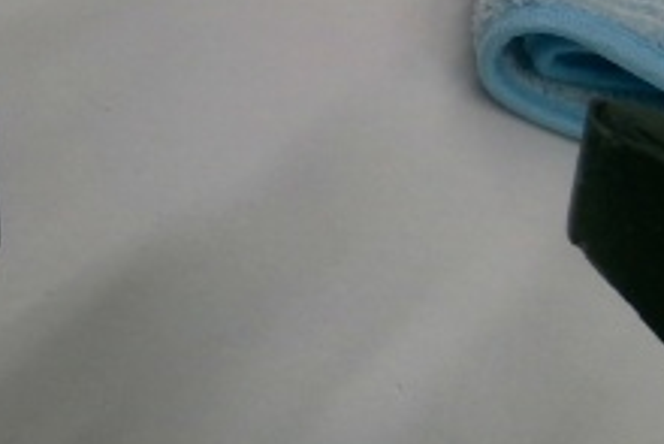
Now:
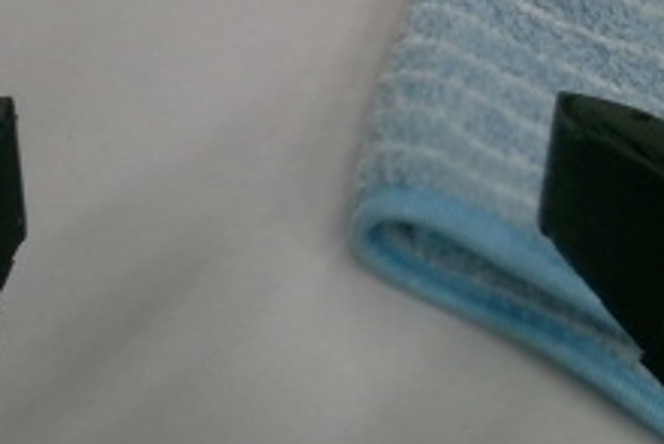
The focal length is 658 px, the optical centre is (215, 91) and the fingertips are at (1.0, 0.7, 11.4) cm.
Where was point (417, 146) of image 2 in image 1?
out of view
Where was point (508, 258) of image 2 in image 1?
[637, 61]
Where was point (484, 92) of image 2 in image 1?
out of view
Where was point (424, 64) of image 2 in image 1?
out of view
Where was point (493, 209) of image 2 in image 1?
[618, 20]
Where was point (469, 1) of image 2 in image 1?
out of view
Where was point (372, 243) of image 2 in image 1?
[497, 72]
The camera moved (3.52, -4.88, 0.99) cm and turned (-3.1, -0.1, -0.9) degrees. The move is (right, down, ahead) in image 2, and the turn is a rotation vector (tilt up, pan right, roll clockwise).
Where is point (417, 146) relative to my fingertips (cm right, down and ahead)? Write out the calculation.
Same point in image 1: out of view, so can't triangulate
Estimated depth ~ 15.1 cm
Right of the camera = (x - centre x) * depth / focal length = (417 - 215) * 15.1 / 658 = 4.6 cm
Down from the camera = (y - centre y) * depth / focal length = (146 - 91) * 15.1 / 658 = 1.3 cm
From the fingertips = (right, down, depth) - fingertips = (4.6, 1.3, 15.1) - (1.0, 0.7, 11.4) = (3.6, 0.6, 3.7) cm
Between the fingers? no
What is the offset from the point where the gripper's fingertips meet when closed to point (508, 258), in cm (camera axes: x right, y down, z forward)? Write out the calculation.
Same point in image 1: (637, 61)
Lens distortion: small
Corrected for the turn = (637, 61) rotated by (3.1, 0.1, 0.9) degrees = (641, 32)
Parallax in y = 32 - 258 = -226 px
Pixels from centre = 32 - 91 = -59 px
Depth = (focal length * move down - pixels from centre * move ahead) / parallax = (658 * (-4.88) - (-59) * 0.99) / (-226) = (-3211.04 - (-58.41)) / (-226) = -3152.63 / (-226) = 13.9 cm
Right of the camera = (x - centre x) * depth / focal length = (508 - 215) * 13.9 / 658 = 6.2 cm
Down from the camera = (y - centre y) * depth / focal length = (258 - 91) * 13.9 / 658 = 3.5 cm
From the fingertips = (right, down, depth) - fingertips = (6.2, 3.5, 13.9) - (1.0, 0.7, 11.4) = (5.2, 2.8, 2.5) cm
Between the fingers? no
